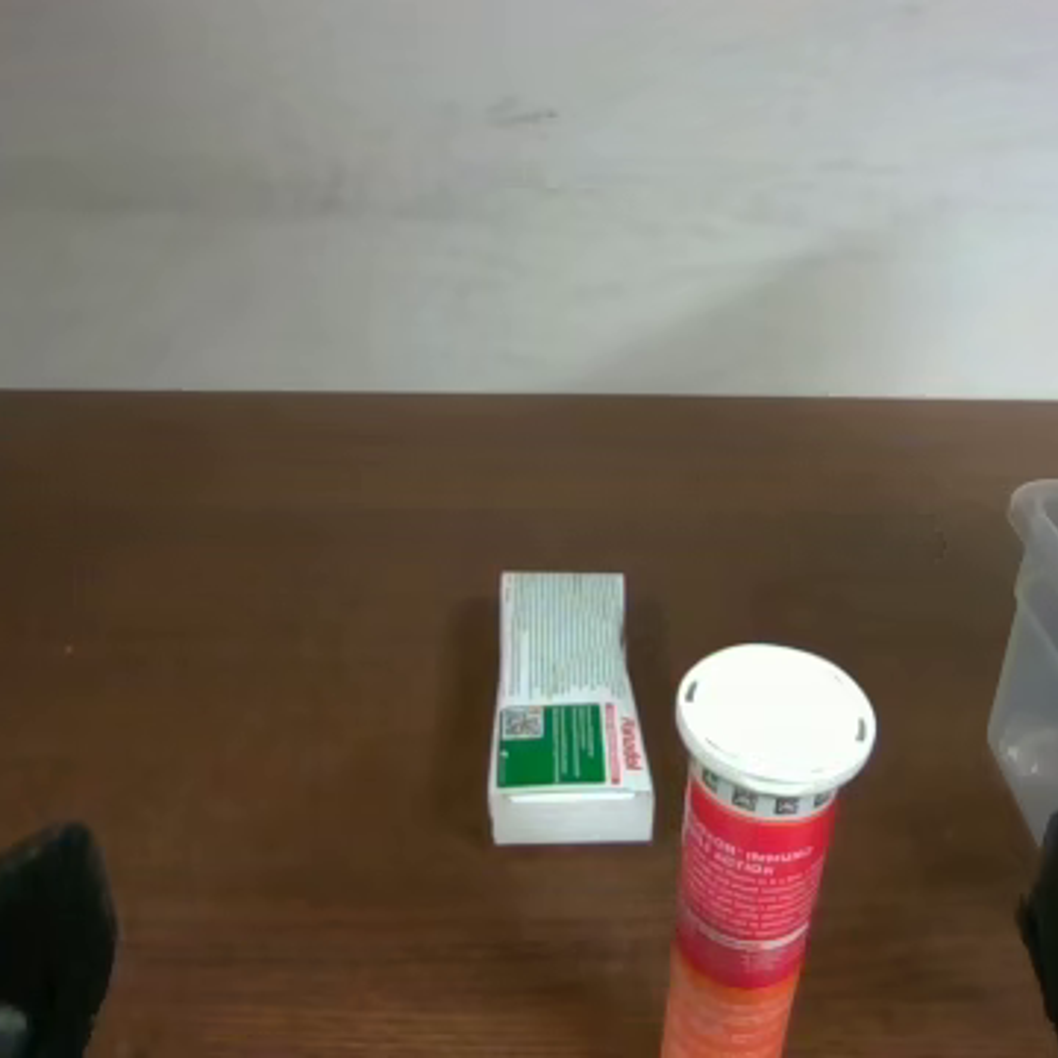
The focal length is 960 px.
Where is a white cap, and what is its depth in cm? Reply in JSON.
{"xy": [774, 709], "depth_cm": 16.3}
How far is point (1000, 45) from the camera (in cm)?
52.1
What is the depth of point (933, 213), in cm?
56.6
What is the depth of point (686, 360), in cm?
61.3
